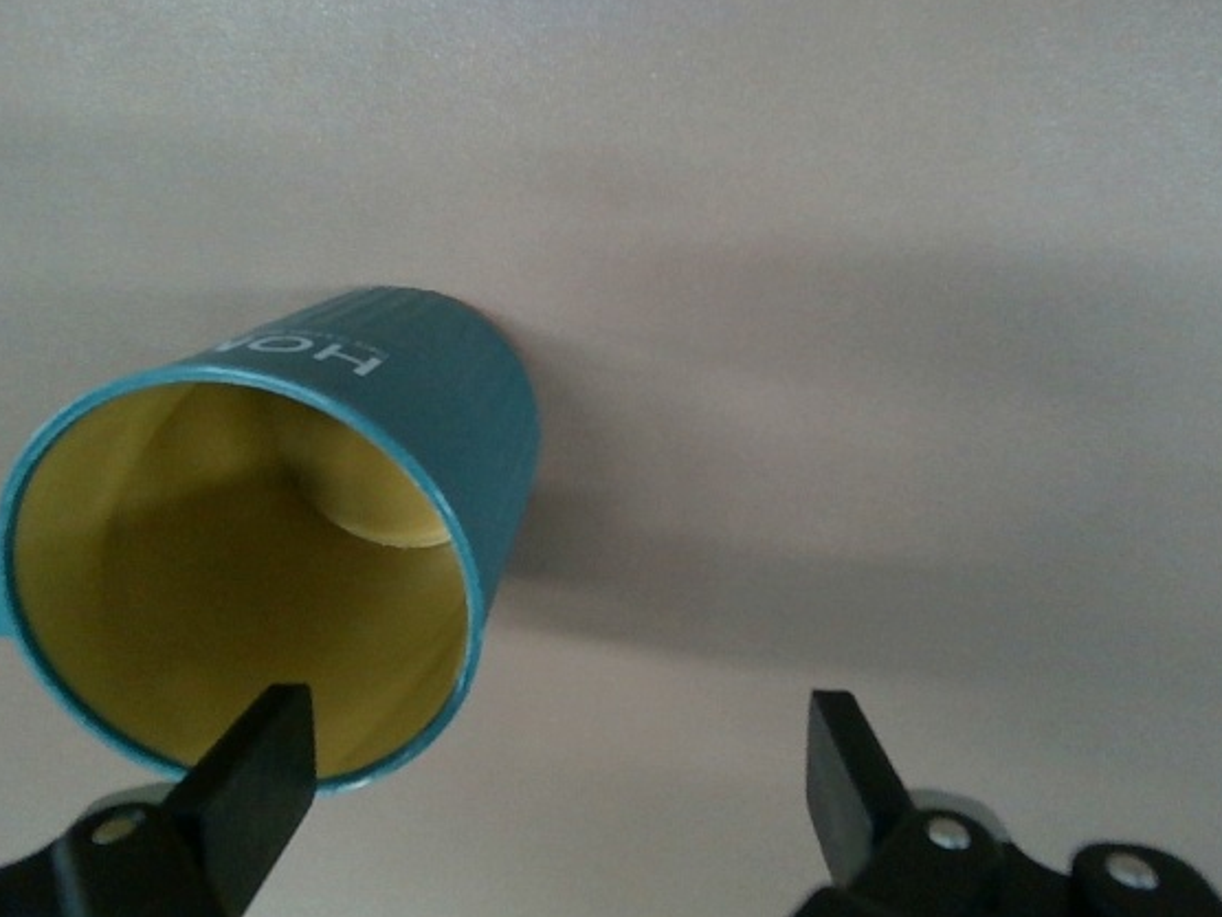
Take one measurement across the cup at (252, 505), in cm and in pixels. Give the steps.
Physical span ≈ 8.3 cm
Opposite edges: (196, 355), (358, 783)
Span in pixels = √((358 − 196)² + (783 − 355)²) = 458 px
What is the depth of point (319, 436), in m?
0.24
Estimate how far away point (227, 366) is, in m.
0.14
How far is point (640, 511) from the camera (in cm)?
24.1
